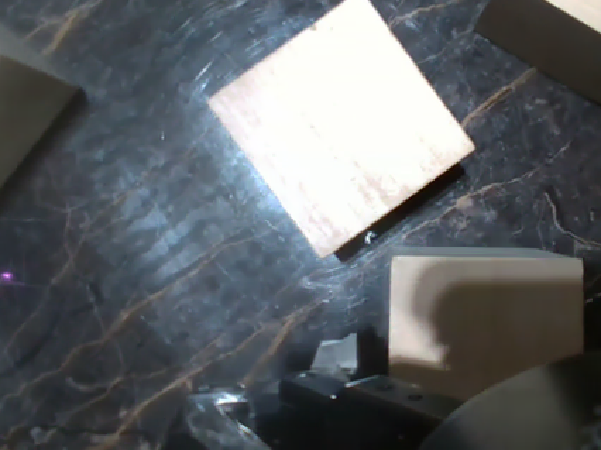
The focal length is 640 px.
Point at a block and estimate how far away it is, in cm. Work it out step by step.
Pixel: (342, 124)
Opposite edges: (284, 46), (398, 203)
Size in the image = sqrt((398 - 284)^2 + (203 - 46)^2) = 194 px
Physical size: about 6.0 cm
Depth = focal length * physical size / size in the image = 640 * 6.0 / 194 = 19.8 cm
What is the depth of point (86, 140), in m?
0.251
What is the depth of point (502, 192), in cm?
25.0
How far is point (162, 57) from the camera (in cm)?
25.2
